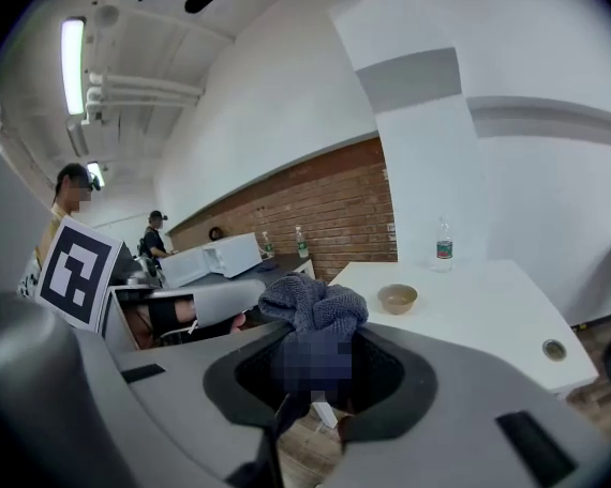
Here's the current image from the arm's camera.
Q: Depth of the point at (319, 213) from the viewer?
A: Roughly 108.6 cm
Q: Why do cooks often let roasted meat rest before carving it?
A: So it keeps more of its juices
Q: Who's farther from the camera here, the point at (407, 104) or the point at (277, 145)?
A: The point at (277, 145)
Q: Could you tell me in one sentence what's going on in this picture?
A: A gripper holds a bunched-up blue-grey cloth beside a white table in a room with a brick wall section, while people stand in the background on the left.
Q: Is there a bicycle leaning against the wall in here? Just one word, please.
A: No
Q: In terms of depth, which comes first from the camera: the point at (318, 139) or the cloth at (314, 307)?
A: The cloth at (314, 307)
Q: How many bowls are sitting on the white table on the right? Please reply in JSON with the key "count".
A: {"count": 1}
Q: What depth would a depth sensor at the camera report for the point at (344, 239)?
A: Roughly 102.5 cm
